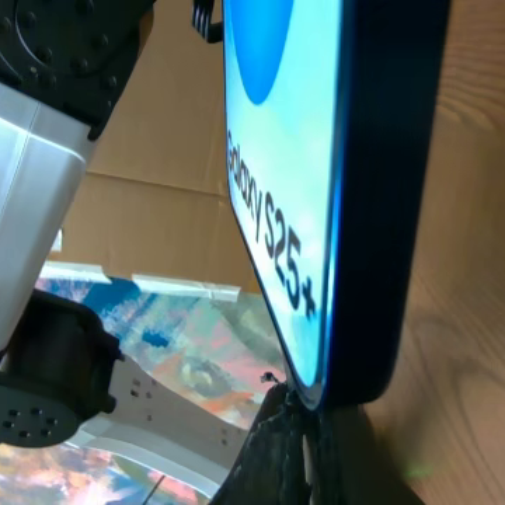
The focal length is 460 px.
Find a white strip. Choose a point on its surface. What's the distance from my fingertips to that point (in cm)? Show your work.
Where the fingertips would meet: pixel (293, 417), depth ≈ 9.5 cm
White strip: pixel (153, 285), depth ≈ 99.2 cm
Ahead = object depth - fingertip depth = 99.2 - 9.5 = 89.7 cm
Right of the fingertips ≈ -30.7 cm
Down from the fingertips ≈ 4.1 cm
Straight-line distance = √(ahead² + right² + down²) = √(89.7² + (-30.7)² + 4.1²) = 94.9 cm
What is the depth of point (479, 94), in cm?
45.4
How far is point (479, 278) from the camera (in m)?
0.41
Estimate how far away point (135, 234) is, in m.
0.94
